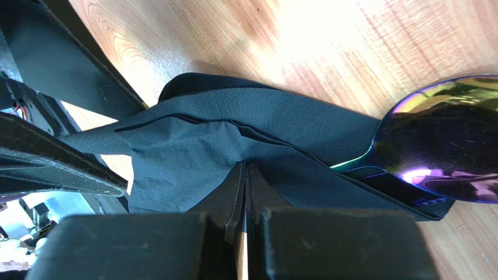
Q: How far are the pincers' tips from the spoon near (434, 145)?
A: around 9.3 cm
